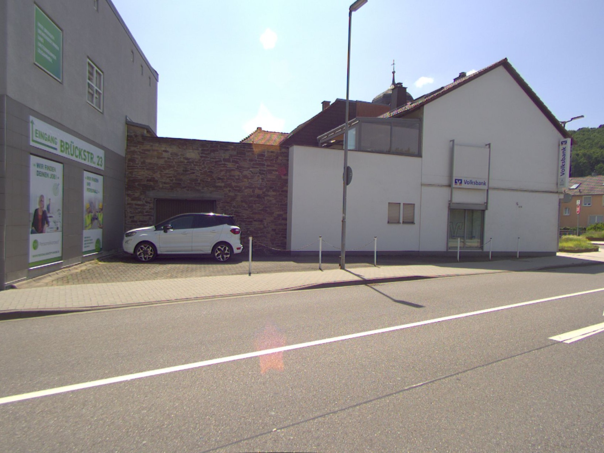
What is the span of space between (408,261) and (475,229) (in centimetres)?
701

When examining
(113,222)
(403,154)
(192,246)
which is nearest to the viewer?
(192,246)

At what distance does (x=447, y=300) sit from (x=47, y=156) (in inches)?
380

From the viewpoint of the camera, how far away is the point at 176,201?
49.3 ft

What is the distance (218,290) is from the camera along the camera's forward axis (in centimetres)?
782

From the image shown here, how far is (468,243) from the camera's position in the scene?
19538 millimetres

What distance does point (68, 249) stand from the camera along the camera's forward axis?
9.86 meters

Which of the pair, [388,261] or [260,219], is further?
[260,219]

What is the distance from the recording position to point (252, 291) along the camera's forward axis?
799 centimetres

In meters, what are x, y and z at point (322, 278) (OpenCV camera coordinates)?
(0.49, 1.25, 9.25)

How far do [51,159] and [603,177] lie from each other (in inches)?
2889

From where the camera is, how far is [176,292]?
24.4 ft

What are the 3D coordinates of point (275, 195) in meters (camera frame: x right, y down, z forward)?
(-1.18, -1.28, 16.11)

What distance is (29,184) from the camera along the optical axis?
7.95 meters

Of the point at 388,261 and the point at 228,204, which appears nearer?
the point at 388,261

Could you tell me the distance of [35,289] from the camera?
702 centimetres

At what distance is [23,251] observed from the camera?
774 centimetres

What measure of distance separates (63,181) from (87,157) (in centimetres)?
168

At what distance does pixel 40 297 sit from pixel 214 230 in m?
6.52

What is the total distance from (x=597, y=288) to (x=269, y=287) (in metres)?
8.17

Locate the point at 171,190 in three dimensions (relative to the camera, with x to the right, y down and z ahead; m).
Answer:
(-5.24, -1.37, 14.69)

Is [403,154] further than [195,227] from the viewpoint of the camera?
Yes

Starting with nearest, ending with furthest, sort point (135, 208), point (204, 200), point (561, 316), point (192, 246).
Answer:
point (561, 316) → point (192, 246) → point (135, 208) → point (204, 200)
